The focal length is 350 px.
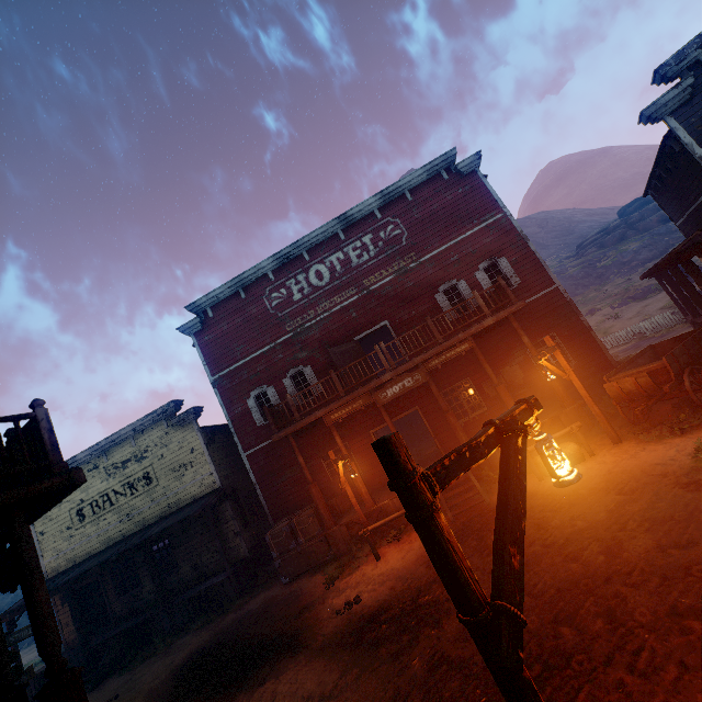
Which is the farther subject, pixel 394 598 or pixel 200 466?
pixel 200 466

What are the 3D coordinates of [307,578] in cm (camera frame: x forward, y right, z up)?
(1184, -146, -767)

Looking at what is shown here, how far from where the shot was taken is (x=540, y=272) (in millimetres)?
15250

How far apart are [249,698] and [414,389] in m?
11.0

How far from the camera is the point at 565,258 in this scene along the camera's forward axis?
57.8 m

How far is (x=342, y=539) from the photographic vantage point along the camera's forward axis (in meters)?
12.3

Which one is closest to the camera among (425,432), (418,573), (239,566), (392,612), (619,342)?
(392,612)

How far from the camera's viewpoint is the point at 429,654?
550 cm

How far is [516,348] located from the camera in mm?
14977

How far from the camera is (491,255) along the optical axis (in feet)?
51.5

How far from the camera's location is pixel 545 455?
2881 mm

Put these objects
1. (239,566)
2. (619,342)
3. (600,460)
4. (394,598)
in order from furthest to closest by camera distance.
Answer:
(619,342)
(239,566)
(600,460)
(394,598)

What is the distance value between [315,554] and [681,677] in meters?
11.0

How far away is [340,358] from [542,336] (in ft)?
28.3

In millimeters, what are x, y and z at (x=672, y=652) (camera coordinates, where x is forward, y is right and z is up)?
(3693, 3388, -3168)

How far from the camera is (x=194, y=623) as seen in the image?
1318 centimetres

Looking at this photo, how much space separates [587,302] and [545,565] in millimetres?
44354

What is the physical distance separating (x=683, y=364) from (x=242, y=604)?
1570 cm

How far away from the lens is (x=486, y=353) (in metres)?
15.1

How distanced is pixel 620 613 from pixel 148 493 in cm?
1829

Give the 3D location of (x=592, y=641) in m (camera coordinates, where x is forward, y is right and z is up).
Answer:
(4.28, 2.95, -3.54)

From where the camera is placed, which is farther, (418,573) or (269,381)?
(269,381)
